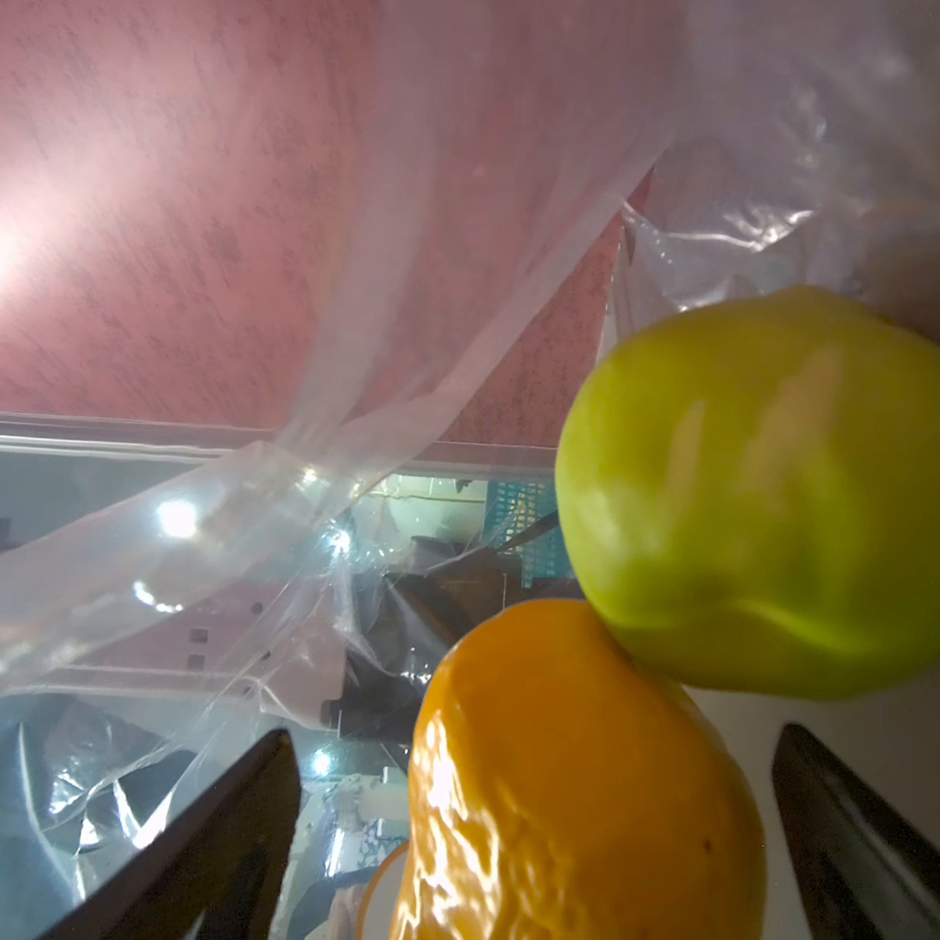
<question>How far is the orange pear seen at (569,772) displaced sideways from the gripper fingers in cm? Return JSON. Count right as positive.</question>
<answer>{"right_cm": 0.6}</answer>
